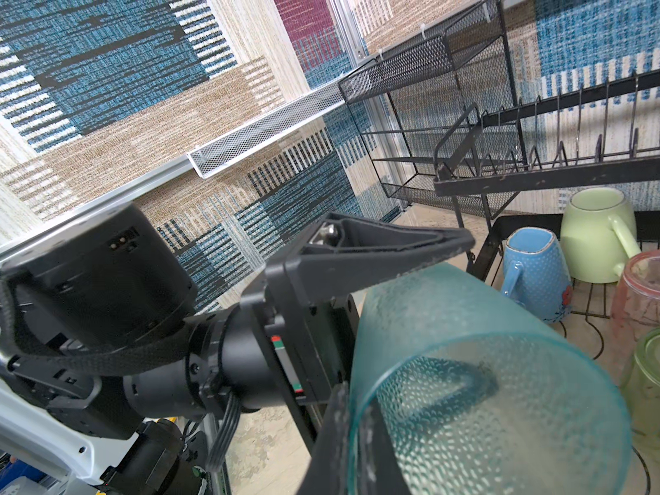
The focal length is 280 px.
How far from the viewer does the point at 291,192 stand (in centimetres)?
75.4

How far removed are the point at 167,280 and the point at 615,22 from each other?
23.17 inches

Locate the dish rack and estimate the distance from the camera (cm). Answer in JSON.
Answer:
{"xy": [581, 173], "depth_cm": 21.3}

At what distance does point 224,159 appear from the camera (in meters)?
0.595

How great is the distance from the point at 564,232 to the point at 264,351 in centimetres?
43.6

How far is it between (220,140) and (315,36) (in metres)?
0.358

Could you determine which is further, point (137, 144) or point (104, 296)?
point (137, 144)

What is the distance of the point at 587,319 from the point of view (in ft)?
1.113

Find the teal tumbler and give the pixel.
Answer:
(474, 376)

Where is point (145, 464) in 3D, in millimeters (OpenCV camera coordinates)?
(-229, 253, 371)

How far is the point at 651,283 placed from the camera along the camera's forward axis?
0.248 m

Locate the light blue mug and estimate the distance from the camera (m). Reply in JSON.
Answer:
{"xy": [534, 278], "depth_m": 0.329}

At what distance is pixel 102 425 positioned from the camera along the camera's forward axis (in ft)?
0.589

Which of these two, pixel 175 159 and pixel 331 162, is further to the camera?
pixel 331 162

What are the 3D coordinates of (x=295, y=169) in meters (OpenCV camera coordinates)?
(-0.088, -0.192, 0.744)

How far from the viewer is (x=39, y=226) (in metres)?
0.555

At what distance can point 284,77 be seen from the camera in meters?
0.684

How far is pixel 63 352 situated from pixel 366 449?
17.8 centimetres

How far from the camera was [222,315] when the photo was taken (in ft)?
0.571

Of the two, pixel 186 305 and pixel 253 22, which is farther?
pixel 253 22
